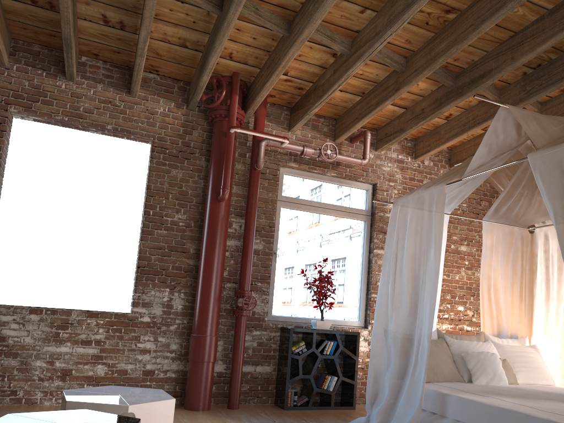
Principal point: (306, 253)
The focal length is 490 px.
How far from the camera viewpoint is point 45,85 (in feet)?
15.4

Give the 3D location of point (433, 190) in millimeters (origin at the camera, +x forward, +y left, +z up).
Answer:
(4001, -1048, 516)

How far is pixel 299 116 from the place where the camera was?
5.37 m

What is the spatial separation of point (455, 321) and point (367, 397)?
2.49 metres

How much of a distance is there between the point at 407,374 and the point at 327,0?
9.71 feet

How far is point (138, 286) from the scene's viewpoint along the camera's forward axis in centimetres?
485

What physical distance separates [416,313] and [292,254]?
6.40 ft

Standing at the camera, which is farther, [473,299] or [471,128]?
[473,299]

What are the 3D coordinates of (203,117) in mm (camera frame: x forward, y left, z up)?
(5266, 1119, 1474)

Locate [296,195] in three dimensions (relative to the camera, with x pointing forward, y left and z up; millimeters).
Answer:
(5724, 123, 687)

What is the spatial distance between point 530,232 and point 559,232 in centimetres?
450

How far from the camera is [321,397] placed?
5.46 m

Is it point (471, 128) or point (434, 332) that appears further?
point (471, 128)

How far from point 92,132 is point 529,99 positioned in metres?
4.37

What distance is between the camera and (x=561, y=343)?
4731mm

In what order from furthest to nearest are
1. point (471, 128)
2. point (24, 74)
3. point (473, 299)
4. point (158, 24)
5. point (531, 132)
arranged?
point (473, 299)
point (471, 128)
point (24, 74)
point (158, 24)
point (531, 132)

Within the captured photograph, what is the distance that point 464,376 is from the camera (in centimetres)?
430

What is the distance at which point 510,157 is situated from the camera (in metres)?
4.61

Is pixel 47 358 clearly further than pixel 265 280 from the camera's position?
No

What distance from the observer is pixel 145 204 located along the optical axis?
4.94 m

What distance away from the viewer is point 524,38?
4038 millimetres

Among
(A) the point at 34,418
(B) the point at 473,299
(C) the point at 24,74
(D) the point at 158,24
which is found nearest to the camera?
(A) the point at 34,418

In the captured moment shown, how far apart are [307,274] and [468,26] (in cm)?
303
